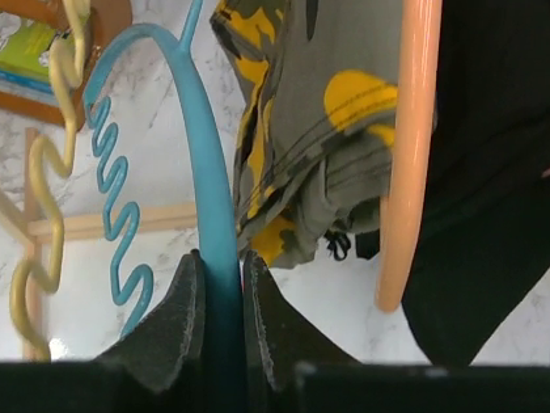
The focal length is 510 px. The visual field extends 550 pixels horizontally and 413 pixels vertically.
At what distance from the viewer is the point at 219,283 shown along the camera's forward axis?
12.7 centimetres

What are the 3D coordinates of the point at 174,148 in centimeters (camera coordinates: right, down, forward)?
(-12.3, -7.0, 61.9)

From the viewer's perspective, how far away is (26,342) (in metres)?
0.491

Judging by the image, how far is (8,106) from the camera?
595 mm

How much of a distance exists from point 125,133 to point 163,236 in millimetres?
144

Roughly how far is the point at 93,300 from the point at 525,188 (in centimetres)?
44.6

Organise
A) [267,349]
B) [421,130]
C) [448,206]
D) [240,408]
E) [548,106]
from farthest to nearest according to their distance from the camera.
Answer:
[448,206] > [548,106] > [421,130] > [240,408] > [267,349]

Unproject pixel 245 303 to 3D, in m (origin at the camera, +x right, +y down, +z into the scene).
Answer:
(-0.006, 0.021, 0.110)

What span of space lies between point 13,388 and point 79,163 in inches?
23.93

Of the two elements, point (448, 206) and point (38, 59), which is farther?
point (38, 59)

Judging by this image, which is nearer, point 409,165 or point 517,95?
point 409,165

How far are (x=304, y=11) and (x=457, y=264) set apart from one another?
0.169 metres

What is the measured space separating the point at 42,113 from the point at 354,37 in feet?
1.608

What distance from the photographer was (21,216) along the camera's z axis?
1.620ft

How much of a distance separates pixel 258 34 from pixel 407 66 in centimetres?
18.5

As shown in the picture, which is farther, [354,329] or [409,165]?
[354,329]

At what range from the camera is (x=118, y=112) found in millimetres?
628

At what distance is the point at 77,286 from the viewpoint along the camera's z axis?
1.779ft

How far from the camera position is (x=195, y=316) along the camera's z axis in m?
0.098

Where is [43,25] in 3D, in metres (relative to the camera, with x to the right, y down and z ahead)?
(-0.276, -0.216, 0.585)

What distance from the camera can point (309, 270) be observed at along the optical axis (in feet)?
1.909

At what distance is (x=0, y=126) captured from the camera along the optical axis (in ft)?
1.973

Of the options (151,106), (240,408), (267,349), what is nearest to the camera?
(267,349)
